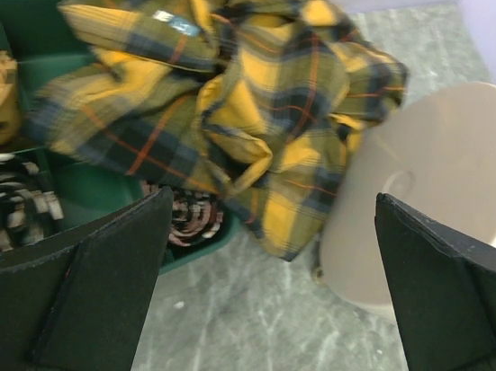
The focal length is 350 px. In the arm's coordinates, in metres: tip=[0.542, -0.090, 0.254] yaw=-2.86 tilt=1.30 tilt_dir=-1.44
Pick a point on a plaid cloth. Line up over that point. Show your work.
Plaid cloth: pixel (232, 87)
Where the gripper would land: (184, 244)
Gap right in the picture ≈ 0.007 m
Gap up in the picture ≈ 0.110 m
Picture right, in the arm's axes = (cos(yaw), sin(yaw)) = (cos(-2.86), sin(-2.86)) = (-0.961, -0.278)
Picture up, in the arm's axes = (-sin(yaw), cos(yaw)) = (0.278, -0.961)
Move = gap right * picture right + gap up * picture up = 0.007 * (-0.961, -0.278) + 0.110 * (0.278, -0.961) = (0.024, -0.108) m
New position = tip + move = (0.542, -0.090) + (0.024, -0.108) = (0.566, -0.198) m
Distance to move = sqrt(0.024^2 + (-0.108)^2) = 0.111 m
Lined up already (within 0.02 m)? 0.111 >= 0.02, so no
